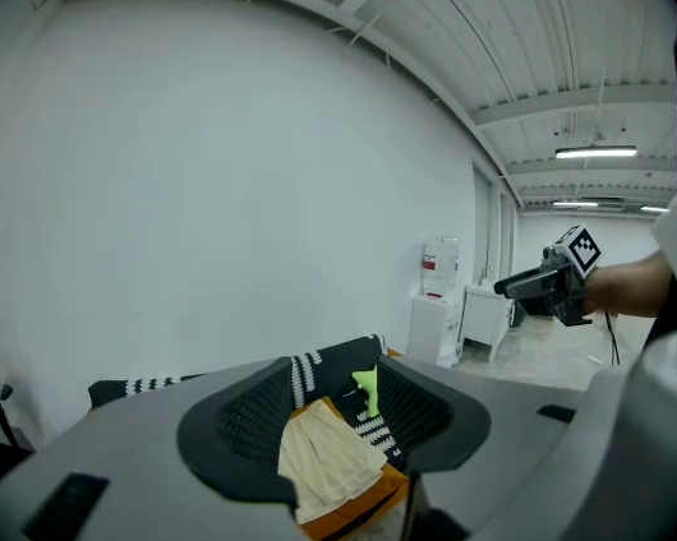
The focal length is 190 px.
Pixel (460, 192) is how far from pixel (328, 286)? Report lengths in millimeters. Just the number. 1945
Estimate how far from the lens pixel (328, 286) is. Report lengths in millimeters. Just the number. 1024
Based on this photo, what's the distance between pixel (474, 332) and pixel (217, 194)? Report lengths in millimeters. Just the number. 2749
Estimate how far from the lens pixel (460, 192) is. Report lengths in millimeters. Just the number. 1895
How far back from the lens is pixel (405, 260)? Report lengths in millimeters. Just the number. 1375
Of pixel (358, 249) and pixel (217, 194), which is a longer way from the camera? pixel (358, 249)
